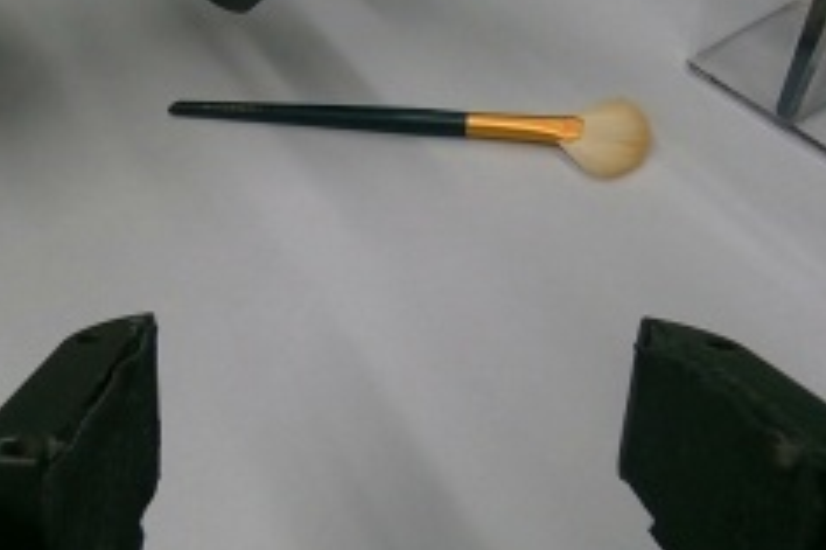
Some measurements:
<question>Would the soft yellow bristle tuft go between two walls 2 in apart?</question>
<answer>yes</answer>
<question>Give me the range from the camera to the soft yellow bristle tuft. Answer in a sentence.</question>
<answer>The soft yellow bristle tuft has a depth from the camera of 9.0 in.</answer>
